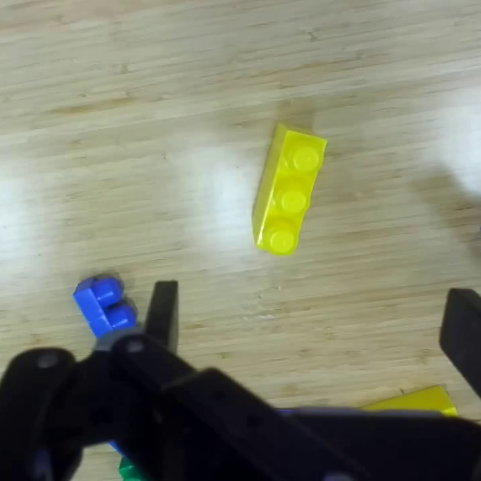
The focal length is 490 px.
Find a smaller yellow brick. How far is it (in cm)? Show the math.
Location: (295, 157)
Opposite edges: (268, 251), (302, 132)
Size in pixels = √((302 - 268)² + (251 - 132)²) = 124 px
Actual size ≈ 9.2 cm
Distance = focal length · actual size / size in pixels = 490 · 9.2 / 124 = 36.4 cm
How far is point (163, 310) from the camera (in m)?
0.134
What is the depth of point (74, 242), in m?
0.478
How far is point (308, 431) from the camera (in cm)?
7.9
